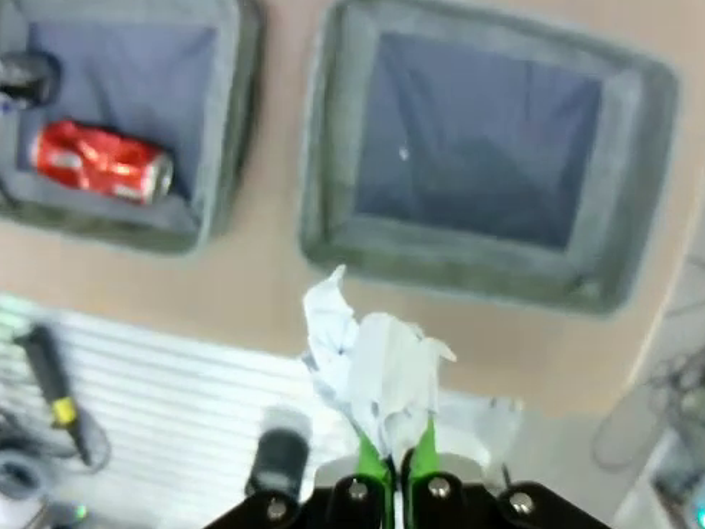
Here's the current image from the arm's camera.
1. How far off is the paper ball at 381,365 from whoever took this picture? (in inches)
5.0 inches
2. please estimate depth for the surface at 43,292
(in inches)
20.6 inches
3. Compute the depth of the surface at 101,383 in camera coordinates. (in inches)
28.9 inches
